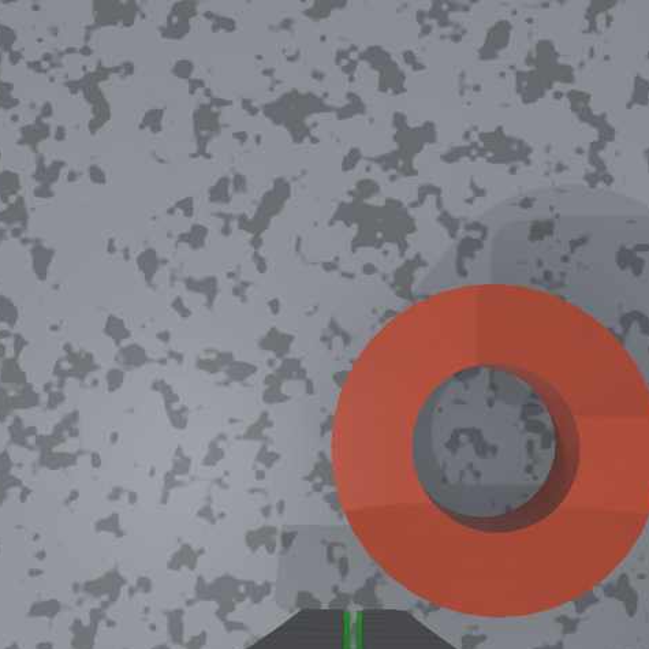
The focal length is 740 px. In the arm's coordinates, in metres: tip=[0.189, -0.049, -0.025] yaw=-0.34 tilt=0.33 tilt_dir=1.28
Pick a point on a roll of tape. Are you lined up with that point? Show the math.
Roll of tape: at (578, 484)
Going straight down, the gripper lands at: (359, 531)
Gap right in the picture ≈ 0.042 m
Gap up in the picture ≈ 0.013 m
Picture right, in the arm's axes = (cos(yaw), sin(yaw)) = (cos(-0.34), sin(-0.34)) = (0.943, -0.333)
Picture up, in the arm's axes = (-sin(yaw), cos(yaw)) = (0.333, 0.943)
Move = gap right * picture right + gap up * picture up = 0.042 * (0.943, -0.333) + 0.013 * (0.333, 0.943) = (0.044, -0.002) m
Goal = tip + move = (0.189, -0.049) + (0.044, -0.002) = (0.233, -0.051) m
Distance to move = sqrt(0.044^2 + (-0.002)^2) = 0.044 m
Lined up (within 0.02 m)? 0.044 >= 0.02, so no
